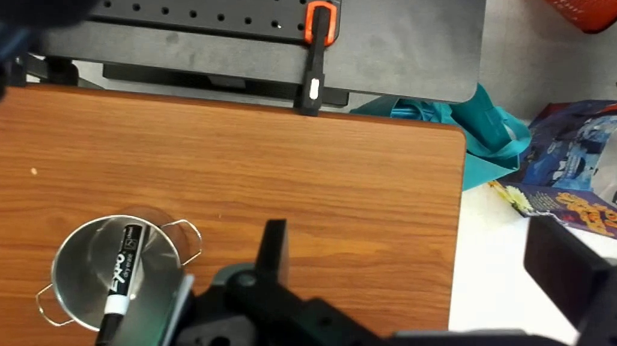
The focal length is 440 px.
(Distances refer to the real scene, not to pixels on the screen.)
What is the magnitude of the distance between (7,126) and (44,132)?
0.099 ft

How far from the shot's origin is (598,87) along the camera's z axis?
122.3 centimetres

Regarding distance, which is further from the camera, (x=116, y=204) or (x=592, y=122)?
(x=592, y=122)

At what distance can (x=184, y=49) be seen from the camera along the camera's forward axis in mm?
425

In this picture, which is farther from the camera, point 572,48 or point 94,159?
point 572,48

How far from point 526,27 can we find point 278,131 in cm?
105.8

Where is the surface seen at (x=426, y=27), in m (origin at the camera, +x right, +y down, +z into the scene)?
(0.120, -0.148, 0.444)

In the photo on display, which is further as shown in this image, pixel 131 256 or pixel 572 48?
pixel 572 48

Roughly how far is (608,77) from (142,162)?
4.342 ft

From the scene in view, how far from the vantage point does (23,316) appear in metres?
0.413

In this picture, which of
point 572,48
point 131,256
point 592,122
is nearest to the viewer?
point 131,256

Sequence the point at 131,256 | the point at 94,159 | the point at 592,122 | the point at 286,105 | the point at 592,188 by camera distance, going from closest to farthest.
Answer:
the point at 131,256 → the point at 94,159 → the point at 286,105 → the point at 592,188 → the point at 592,122

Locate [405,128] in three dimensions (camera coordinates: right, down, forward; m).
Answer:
(0.096, -0.044, 0.430)

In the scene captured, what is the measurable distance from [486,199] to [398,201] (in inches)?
34.60

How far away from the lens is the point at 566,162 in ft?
3.007

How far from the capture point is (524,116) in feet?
3.970

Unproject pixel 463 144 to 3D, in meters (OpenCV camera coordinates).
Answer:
(0.156, -0.029, 0.436)

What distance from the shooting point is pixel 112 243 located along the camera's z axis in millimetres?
412

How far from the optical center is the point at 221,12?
0.419 meters

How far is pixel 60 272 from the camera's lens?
352mm

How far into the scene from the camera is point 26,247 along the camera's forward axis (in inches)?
16.05

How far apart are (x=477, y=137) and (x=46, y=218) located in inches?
32.16

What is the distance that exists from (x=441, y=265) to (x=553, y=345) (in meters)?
0.370
